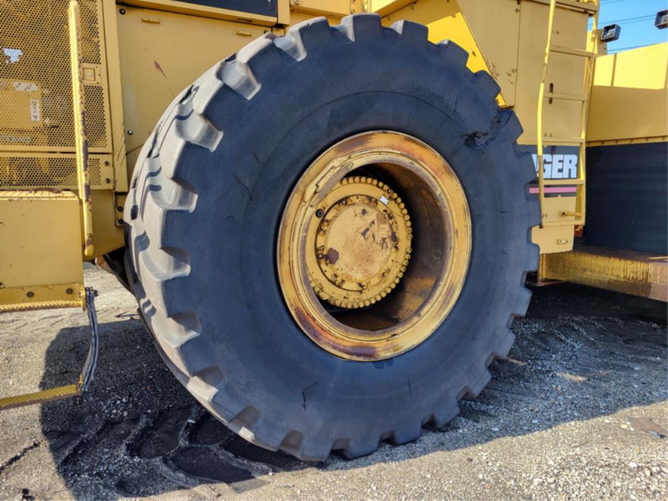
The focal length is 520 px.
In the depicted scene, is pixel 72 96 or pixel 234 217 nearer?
pixel 234 217

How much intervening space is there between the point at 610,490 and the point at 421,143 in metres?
1.65

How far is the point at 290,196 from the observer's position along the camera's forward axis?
2086 mm

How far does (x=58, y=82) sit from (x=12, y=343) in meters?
2.33

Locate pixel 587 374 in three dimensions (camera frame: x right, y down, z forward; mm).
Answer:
(1608, 786, 3285)

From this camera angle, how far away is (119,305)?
197 inches

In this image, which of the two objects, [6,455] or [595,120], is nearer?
[6,455]

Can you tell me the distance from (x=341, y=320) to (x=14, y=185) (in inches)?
65.4

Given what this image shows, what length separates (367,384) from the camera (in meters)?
2.26

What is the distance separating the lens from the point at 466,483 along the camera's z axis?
2117 mm

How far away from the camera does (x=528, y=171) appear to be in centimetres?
264

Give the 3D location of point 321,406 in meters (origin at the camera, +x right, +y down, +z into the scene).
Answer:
(-0.05, 0.65, 2.15)

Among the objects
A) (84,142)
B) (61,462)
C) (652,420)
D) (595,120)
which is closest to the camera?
(84,142)

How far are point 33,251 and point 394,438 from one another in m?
1.68

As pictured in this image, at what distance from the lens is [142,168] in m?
2.07

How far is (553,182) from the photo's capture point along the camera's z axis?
3.46m

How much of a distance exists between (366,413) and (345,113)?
1286mm

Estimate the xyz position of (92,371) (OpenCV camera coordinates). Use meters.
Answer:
(-0.90, 0.45, 1.92)

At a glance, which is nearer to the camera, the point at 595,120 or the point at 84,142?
the point at 84,142

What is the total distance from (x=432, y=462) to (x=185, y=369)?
3.75ft

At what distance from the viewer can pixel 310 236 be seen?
2.27 m

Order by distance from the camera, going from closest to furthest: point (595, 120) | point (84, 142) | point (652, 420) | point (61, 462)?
point (84, 142) → point (61, 462) → point (652, 420) → point (595, 120)

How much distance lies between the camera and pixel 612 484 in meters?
2.13
